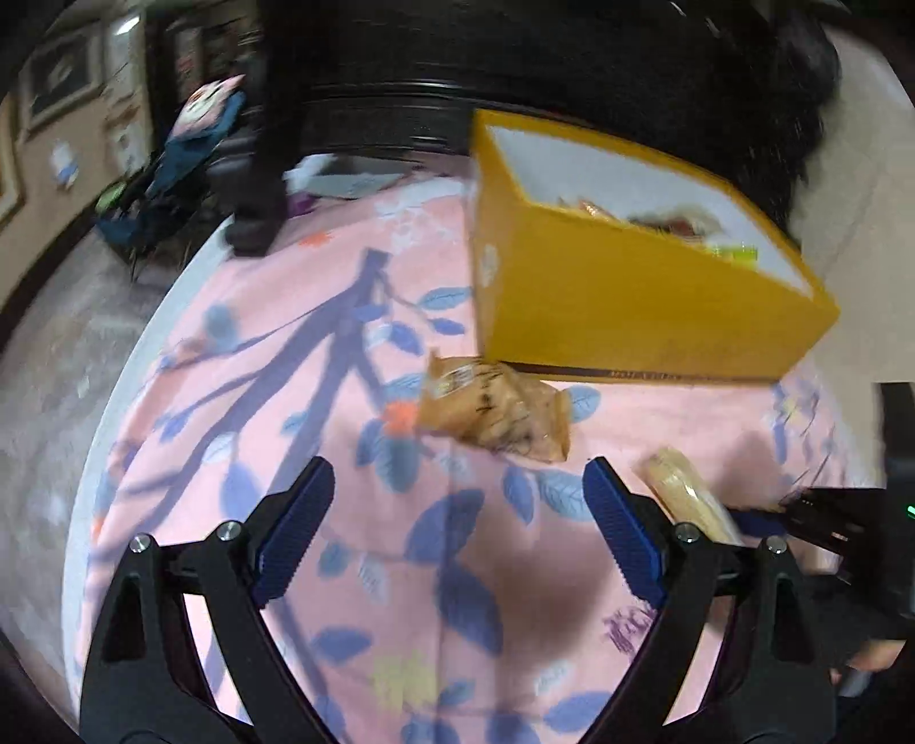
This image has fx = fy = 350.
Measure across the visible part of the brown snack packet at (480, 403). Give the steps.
Physical size ≈ 8.5 cm
Edges: (422, 389), (571, 425)
Size in pixels = √((571 − 422)² + (425 − 389)²) = 153 px
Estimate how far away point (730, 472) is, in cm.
19.3
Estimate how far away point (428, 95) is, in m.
0.33
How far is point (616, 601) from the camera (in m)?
0.14
